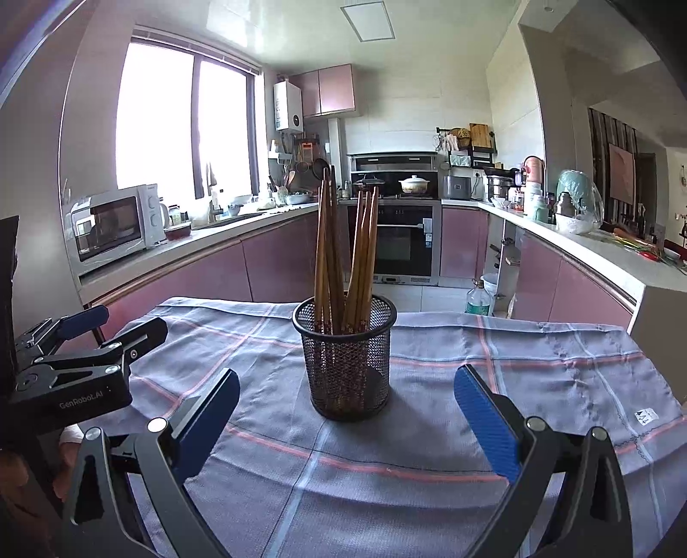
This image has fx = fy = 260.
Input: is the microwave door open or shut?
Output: The microwave door is shut.
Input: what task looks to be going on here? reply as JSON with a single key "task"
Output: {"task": "handling chopsticks in a mesh holder"}
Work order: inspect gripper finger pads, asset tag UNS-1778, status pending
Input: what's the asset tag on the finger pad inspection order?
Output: The asset tag is UNS-1778.
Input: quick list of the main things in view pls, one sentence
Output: There's a black mesh holder with wooden sticks, a grey-blue checked cloth, a gripper, a white microwave, a built-in oven, a lidded pot, pink cabinets and a window.
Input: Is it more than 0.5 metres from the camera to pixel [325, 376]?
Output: no
